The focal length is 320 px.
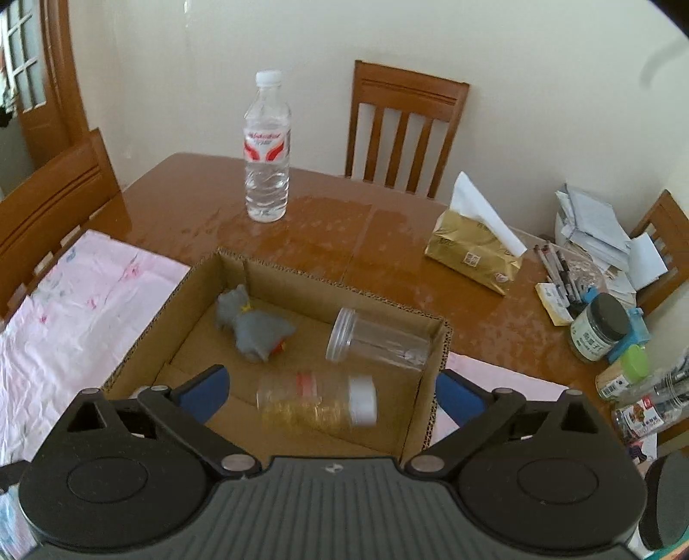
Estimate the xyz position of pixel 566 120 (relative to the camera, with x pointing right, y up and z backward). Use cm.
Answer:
(81.8, 61.5, -77.4)

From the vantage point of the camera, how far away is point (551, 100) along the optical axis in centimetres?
74.8

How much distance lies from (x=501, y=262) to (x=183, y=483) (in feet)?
1.379

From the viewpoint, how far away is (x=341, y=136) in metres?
1.126

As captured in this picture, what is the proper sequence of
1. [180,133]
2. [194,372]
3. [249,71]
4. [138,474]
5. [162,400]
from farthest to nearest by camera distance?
[180,133], [249,71], [194,372], [162,400], [138,474]

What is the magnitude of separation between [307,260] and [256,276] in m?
0.106

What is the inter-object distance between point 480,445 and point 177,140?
169.3 cm

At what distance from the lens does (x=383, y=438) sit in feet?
0.877

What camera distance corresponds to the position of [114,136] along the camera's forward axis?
1.372m

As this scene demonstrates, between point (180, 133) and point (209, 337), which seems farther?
point (180, 133)

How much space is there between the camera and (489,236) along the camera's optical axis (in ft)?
1.276

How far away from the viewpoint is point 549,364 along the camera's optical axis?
0.340 meters

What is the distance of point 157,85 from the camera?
109.7 centimetres

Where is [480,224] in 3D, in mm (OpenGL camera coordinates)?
(198, 97, -393)

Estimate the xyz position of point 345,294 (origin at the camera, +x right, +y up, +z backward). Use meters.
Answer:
(0.011, 0.002, -0.302)

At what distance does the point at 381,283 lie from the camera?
1.339 feet

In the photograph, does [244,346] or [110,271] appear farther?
[110,271]

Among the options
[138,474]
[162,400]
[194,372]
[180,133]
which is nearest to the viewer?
[138,474]

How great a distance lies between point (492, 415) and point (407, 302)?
32.3 centimetres

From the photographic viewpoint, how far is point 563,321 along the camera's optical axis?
37.1 centimetres

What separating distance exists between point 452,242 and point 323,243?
0.178 meters

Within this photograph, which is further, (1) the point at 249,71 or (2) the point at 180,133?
(2) the point at 180,133

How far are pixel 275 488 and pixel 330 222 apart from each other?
45.2 centimetres
